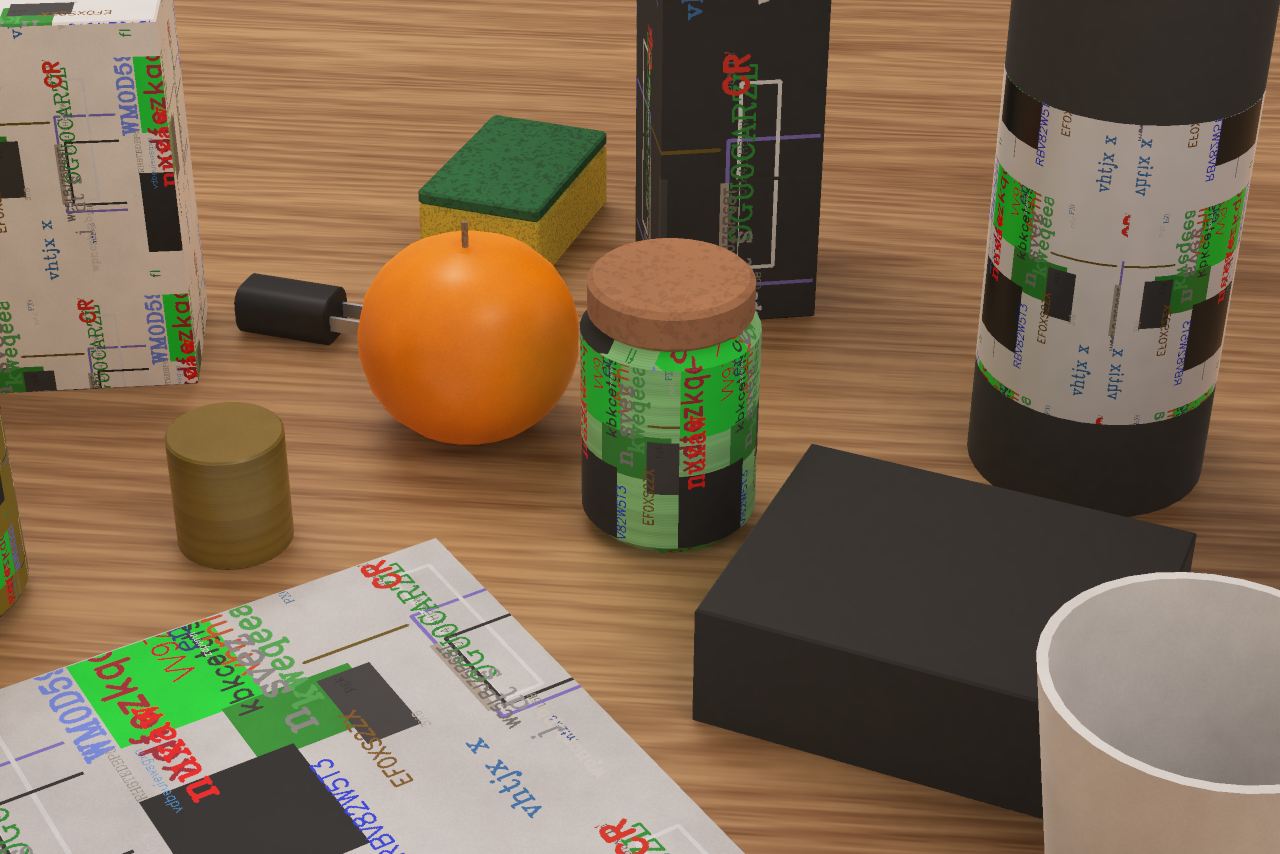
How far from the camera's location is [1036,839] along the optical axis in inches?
25.84

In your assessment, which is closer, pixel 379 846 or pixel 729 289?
pixel 379 846

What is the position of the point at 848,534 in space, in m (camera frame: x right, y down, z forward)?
(0.068, 0.035, 0.713)

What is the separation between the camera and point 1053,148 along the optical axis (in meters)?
0.736

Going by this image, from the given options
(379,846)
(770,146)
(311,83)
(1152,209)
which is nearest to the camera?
(379,846)

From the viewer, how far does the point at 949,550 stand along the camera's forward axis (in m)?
0.706

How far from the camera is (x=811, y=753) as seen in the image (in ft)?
2.258

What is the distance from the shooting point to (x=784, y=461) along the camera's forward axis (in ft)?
2.727

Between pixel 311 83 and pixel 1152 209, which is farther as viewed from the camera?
pixel 311 83

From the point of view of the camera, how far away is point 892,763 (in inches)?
26.62

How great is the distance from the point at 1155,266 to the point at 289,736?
1.074 feet

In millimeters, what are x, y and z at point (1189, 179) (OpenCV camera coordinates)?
(182, -82, 730)

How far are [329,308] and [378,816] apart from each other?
0.947ft

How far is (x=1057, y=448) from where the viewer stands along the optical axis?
0.789 meters

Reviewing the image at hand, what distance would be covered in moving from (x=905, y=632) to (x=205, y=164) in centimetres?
51.3

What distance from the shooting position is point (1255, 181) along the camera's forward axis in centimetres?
103.9

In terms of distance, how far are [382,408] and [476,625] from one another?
0.147 meters
